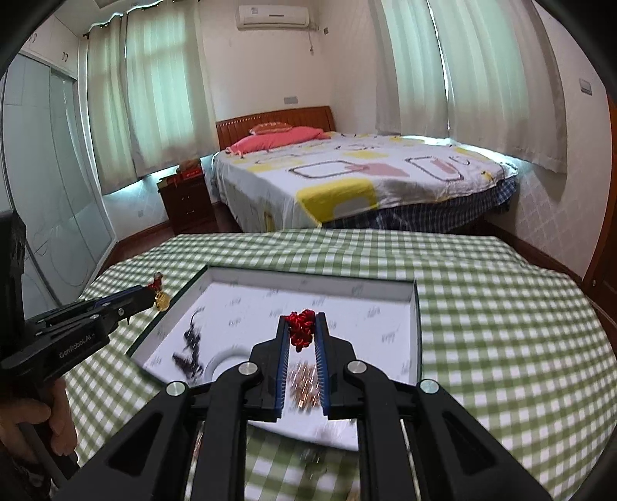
How far does the spot at pixel [260, 321] lie from the point of view of this shot? Measure in mm.
=> Approximately 304 mm
For the spot at pixel [342, 130] and the spot at pixel [503, 287], how much farther from the camera is the first? Measure in mm.
=> Approximately 2173 mm
Tell me if the spot at pixel [438, 369] is nearer to the camera than 120 mm. True or false?
=> False
Can you tell how far the spot at pixel [423, 311] is from the camera? Measure in mm.
=> Approximately 276 mm
